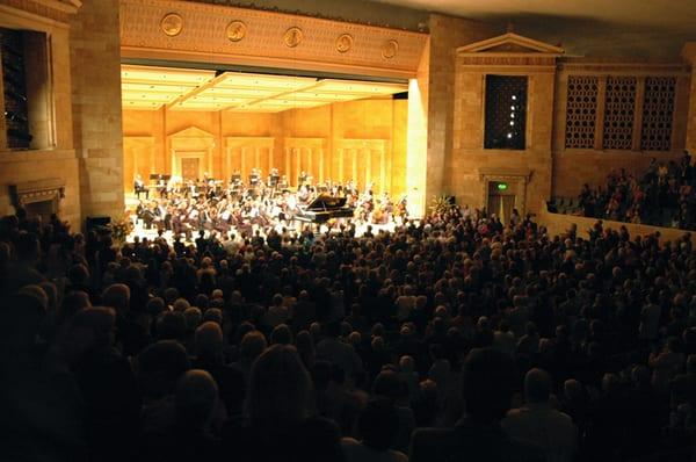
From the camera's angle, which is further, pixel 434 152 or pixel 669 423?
pixel 434 152

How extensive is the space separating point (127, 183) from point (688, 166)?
66.8 feet

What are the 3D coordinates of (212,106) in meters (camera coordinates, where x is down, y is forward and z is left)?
(-5.26, 28.41, 5.70)

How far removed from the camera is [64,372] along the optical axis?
2.90 meters

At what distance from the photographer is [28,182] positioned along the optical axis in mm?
13500

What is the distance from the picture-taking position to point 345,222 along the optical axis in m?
22.3

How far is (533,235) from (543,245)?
1.89 metres

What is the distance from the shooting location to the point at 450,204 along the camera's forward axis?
24078mm

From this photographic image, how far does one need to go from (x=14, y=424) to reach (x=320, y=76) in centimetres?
2088

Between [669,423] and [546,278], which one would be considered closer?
[669,423]

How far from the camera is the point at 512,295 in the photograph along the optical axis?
9.01 meters

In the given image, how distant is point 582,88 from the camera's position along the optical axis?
77.9ft

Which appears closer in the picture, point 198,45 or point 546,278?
point 546,278

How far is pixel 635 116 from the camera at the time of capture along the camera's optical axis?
76.4ft

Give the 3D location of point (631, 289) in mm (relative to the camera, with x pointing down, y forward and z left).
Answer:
(794, 9125, -3845)

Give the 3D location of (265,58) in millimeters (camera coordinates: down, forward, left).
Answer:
(-5219, 20391, 2513)

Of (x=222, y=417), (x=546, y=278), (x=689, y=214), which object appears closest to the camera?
(x=222, y=417)

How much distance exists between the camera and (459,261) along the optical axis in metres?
11.7

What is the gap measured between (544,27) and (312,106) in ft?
37.1

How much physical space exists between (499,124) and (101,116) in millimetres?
13922

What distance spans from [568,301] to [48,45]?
40.7 ft

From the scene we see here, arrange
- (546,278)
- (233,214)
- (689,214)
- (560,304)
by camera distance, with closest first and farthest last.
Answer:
(560,304), (546,278), (689,214), (233,214)

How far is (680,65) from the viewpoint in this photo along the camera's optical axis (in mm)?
22562
